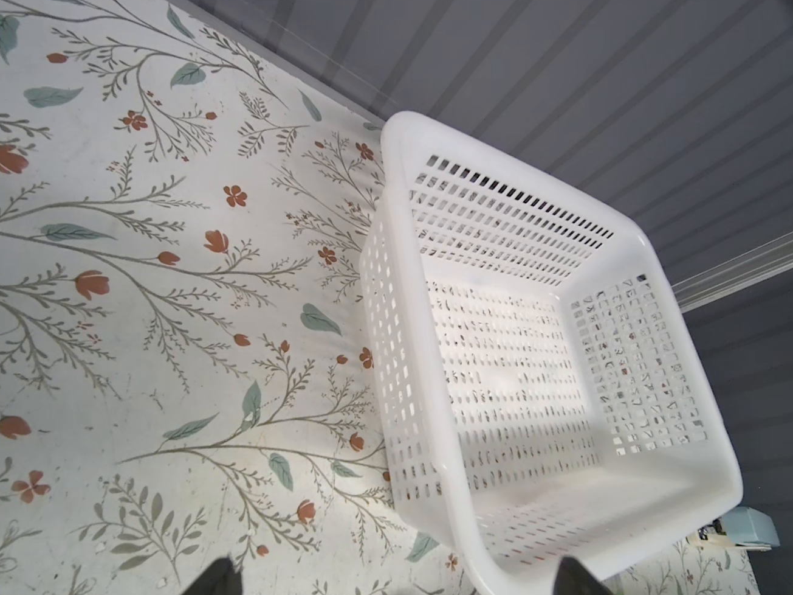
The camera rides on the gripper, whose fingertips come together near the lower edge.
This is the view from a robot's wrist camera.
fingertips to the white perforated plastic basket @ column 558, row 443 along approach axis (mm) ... 250
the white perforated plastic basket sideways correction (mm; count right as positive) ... +159
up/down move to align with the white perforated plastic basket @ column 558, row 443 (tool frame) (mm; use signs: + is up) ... -169
